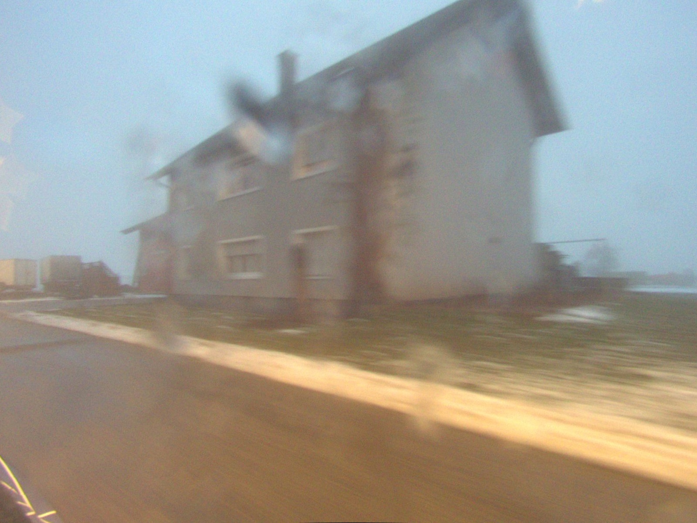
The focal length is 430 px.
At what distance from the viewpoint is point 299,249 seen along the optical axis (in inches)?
394

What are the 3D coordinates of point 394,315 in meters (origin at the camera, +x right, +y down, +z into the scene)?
(0.95, 1.08, 8.89)

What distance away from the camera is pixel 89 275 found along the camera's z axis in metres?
26.1

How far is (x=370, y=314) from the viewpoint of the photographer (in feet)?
33.7

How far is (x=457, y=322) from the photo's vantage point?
7784 millimetres

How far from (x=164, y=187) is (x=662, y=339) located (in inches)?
700

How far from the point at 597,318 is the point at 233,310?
31.7 ft

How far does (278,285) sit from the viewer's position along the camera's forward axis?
12.8m

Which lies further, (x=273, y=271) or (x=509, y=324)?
(x=273, y=271)

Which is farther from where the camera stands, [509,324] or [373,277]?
[373,277]

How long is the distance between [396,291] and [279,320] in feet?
9.96

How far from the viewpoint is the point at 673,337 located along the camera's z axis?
20.0 ft

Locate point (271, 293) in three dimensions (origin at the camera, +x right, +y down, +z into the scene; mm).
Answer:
(-2317, 930, 13101)

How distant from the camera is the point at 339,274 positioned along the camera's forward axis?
36.1 ft

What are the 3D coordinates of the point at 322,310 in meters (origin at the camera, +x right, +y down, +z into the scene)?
(-0.69, 1.27, 11.42)

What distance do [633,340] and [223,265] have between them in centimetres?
1286

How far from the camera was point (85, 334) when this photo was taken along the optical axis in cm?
992

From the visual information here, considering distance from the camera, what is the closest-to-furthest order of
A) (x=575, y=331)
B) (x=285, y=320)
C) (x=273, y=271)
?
(x=575, y=331)
(x=285, y=320)
(x=273, y=271)

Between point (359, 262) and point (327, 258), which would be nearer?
point (359, 262)

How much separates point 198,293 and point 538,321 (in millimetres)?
12752

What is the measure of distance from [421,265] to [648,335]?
605cm

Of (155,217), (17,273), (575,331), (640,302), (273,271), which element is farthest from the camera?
(17,273)

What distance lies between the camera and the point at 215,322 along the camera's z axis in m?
10.5
